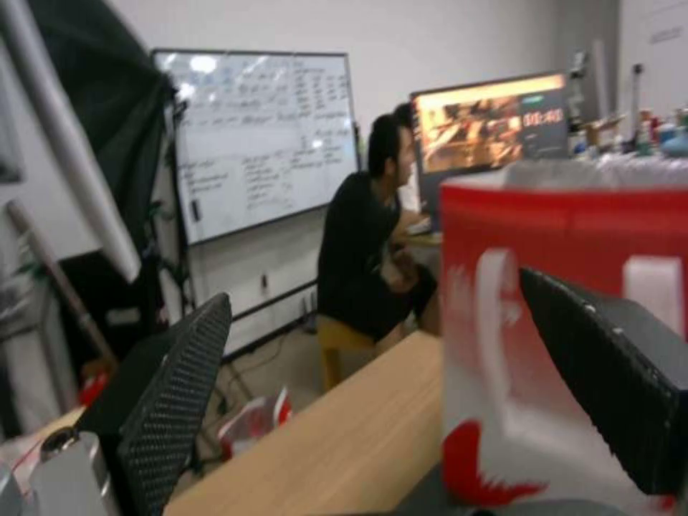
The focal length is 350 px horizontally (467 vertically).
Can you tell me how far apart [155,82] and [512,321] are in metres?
1.068

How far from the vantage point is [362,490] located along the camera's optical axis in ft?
1.545

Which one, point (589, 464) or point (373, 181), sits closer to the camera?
point (589, 464)

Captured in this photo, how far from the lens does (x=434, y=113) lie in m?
1.394

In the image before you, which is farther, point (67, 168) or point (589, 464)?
point (67, 168)

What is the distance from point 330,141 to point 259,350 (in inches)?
54.16

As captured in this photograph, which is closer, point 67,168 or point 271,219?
point 67,168

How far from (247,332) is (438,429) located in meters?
2.351

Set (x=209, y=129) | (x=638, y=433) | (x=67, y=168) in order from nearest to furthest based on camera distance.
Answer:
(x=638, y=433) → (x=67, y=168) → (x=209, y=129)

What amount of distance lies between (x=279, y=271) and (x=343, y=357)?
1051 millimetres

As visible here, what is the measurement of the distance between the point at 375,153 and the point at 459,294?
1.407 meters

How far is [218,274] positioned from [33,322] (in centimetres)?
132.5

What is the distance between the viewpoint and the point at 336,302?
1.792 m

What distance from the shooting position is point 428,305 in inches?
69.86

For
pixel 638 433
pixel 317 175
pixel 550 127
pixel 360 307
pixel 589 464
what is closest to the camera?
pixel 638 433

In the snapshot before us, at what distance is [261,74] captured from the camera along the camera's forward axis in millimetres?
2441

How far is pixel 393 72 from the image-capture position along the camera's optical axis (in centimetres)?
334.9

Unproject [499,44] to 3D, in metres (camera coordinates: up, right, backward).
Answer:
(2.047, 1.980, -4.426)

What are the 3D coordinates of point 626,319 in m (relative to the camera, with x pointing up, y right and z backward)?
(-0.011, 0.067, -0.082)

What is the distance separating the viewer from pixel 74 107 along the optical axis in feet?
2.613

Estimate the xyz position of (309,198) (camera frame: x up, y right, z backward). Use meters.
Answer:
(0.365, -0.263, -2.775)

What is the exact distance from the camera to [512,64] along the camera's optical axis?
4615mm

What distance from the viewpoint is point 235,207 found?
2.375 m
